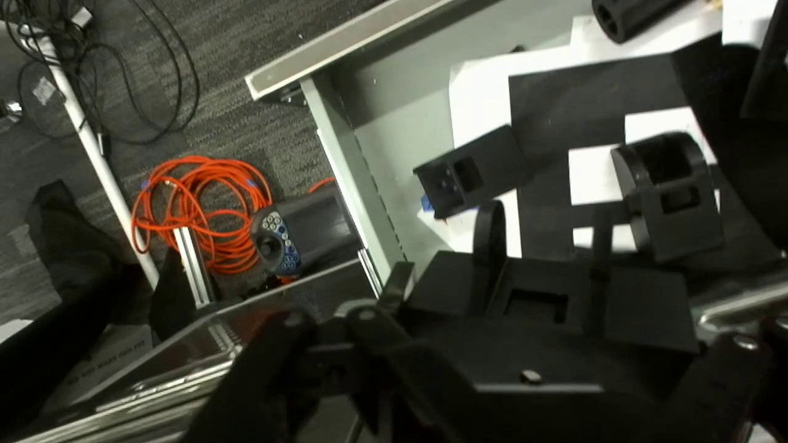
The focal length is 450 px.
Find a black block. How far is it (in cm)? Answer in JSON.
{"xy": [489, 165], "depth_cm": 32.4}
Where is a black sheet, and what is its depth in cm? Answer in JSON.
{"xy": [567, 102], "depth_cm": 34.5}
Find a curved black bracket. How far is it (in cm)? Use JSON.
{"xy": [652, 200], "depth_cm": 30.7}
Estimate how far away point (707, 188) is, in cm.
29.9
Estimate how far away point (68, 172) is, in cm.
129.9
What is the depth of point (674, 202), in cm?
31.0
